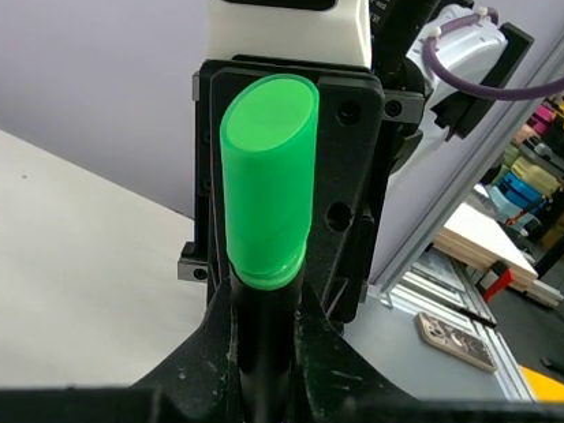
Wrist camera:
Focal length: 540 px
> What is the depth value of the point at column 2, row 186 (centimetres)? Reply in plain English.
That's 64.0 centimetres.
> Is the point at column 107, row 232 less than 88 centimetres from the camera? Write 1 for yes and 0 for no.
1
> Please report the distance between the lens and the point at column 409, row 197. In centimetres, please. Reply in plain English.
85.5 centimetres.
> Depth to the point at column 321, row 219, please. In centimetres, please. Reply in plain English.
I'd estimate 17.2 centimetres.
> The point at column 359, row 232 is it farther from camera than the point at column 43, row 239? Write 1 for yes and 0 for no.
0
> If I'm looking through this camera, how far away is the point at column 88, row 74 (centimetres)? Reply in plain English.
The camera is 76.7 centimetres from the point at column 88, row 74.
